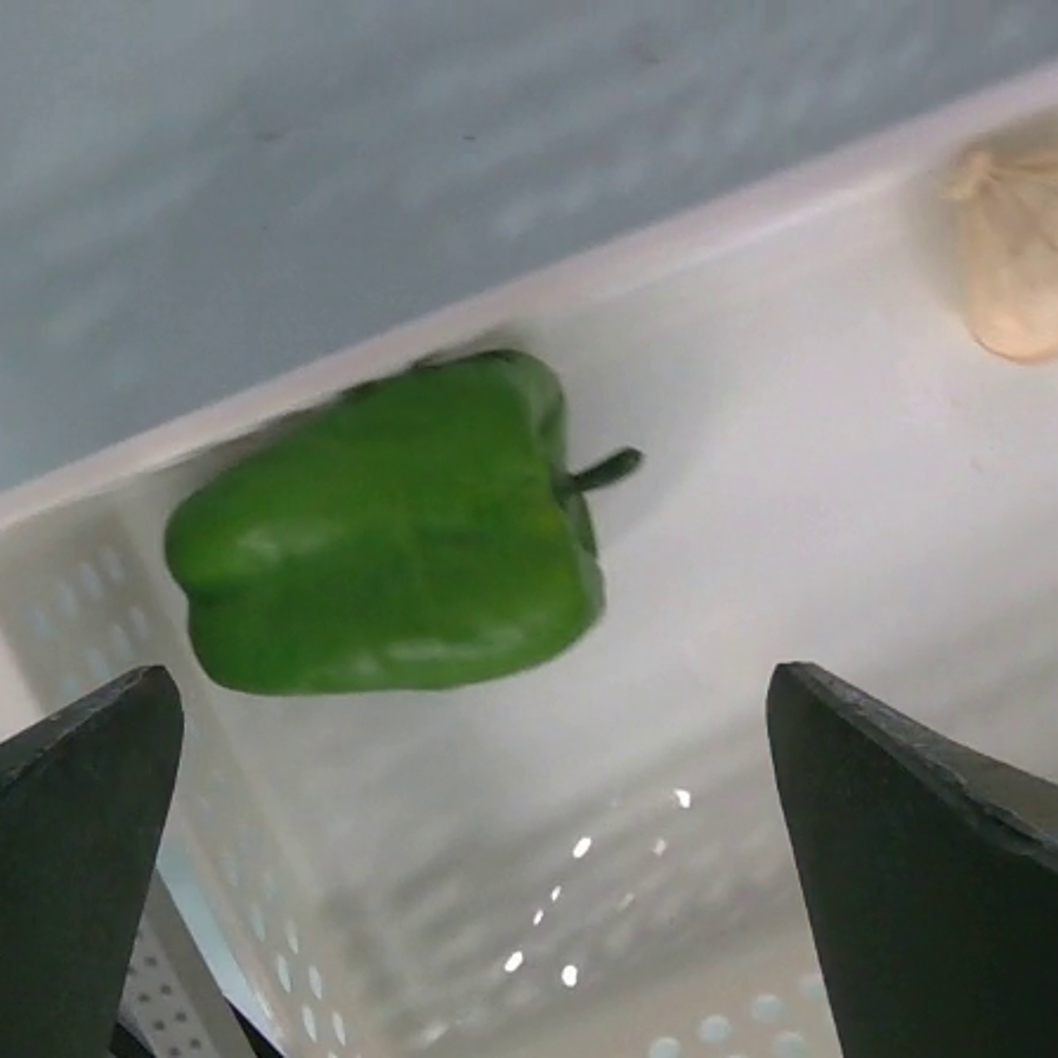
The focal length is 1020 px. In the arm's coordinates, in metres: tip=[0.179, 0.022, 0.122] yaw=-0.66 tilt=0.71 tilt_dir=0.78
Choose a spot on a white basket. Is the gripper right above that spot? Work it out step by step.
White basket: at (943, 520)
Going straight down, the gripper lands at: (443, 617)
Offset right in the image ≈ 0.140 m
Offset up in the image ≈ 0.010 m
Image right, in the arm's axes = (cos(yaw), sin(yaw)) = (cos(-0.66), sin(-0.66)) = (0.790, -0.613)
Image up, in the arm's axes = (-sin(yaw), cos(yaw)) = (0.613, 0.790)
Move = offset right · image right + offset up · image up = 0.140 · (0.790, -0.613) + 0.010 · (0.613, 0.790) = (0.117, -0.078) m
New position = tip + move = (0.179, 0.022) + (0.117, -0.078) = (0.296, -0.056) m
Length of the move = √(0.117² + (-0.078)²) = 0.141 m
Lined up (within 0.02 m)? 0.141 ≥ 0.02, so no
